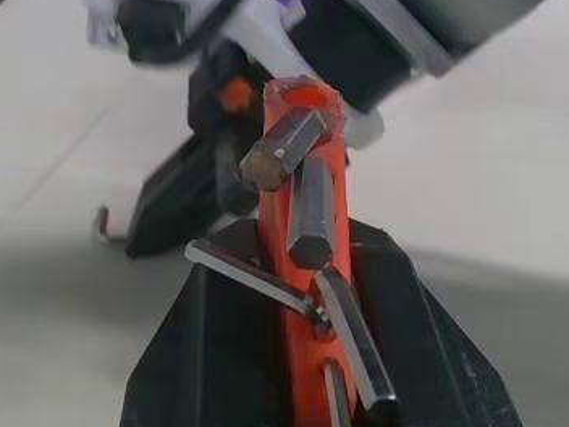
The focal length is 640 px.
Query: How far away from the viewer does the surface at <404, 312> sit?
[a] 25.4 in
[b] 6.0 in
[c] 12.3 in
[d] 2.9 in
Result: [d]
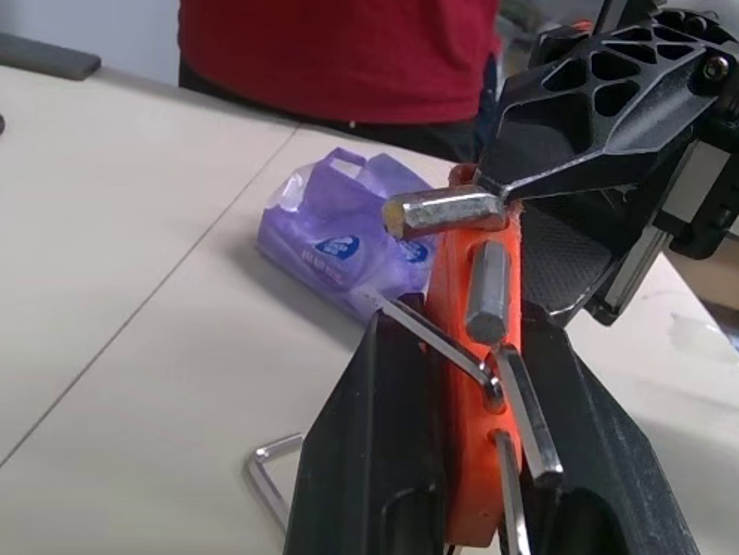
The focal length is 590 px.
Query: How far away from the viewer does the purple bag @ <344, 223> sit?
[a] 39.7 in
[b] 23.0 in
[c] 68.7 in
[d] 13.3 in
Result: [d]
